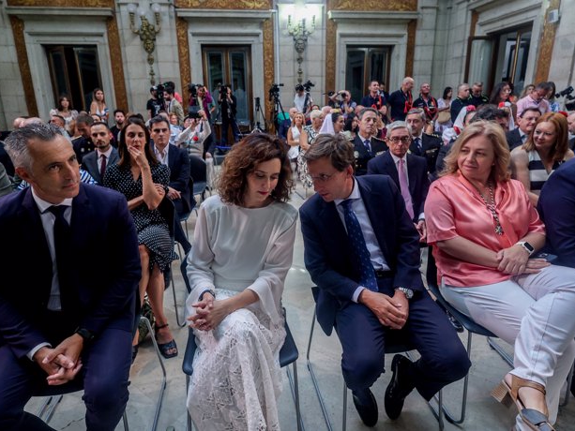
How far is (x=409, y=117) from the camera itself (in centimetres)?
368

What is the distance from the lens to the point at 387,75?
31.0ft

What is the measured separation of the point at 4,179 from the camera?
2388 millimetres

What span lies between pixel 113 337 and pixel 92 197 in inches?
22.3

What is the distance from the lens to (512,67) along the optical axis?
7393 millimetres

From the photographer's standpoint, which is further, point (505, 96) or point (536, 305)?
point (505, 96)

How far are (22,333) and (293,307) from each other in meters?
1.72

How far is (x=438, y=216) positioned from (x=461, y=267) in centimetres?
26

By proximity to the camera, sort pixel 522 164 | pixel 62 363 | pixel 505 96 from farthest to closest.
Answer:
1. pixel 505 96
2. pixel 522 164
3. pixel 62 363

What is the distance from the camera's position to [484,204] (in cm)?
176

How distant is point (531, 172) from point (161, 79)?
8.19m

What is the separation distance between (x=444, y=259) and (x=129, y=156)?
6.61 feet

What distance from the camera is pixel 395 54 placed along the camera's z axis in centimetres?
914

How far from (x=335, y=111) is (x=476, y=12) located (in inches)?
193

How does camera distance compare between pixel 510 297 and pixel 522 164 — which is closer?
pixel 510 297

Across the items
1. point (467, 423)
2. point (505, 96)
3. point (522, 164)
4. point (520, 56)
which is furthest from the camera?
point (520, 56)

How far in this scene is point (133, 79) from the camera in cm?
865

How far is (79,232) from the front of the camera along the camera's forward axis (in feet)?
4.81

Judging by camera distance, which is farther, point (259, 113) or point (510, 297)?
point (259, 113)

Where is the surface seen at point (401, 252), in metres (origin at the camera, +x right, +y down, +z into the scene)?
(0.55, 0.18, 1.76)

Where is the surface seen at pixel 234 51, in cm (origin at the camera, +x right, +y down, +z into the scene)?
(-126, -397, 905)

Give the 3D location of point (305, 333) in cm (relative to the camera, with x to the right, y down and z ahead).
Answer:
(12, 78, 246)

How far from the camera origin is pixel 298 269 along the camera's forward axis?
11.1 feet
